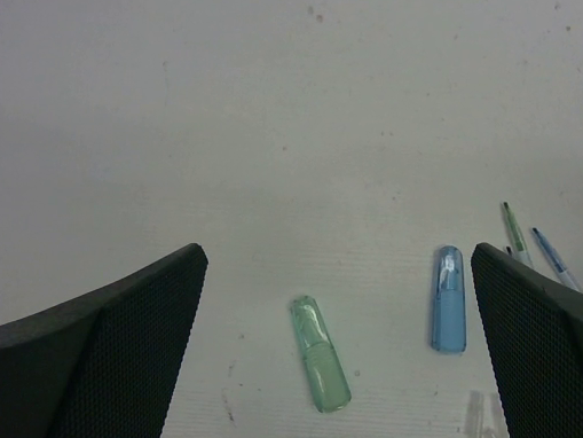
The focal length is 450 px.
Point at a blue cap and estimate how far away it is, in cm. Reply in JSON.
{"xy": [448, 311], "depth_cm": 35.4}
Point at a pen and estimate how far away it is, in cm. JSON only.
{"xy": [558, 264], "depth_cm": 39.1}
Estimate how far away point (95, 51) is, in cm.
36.5
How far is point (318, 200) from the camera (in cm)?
37.0
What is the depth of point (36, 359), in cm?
7.1
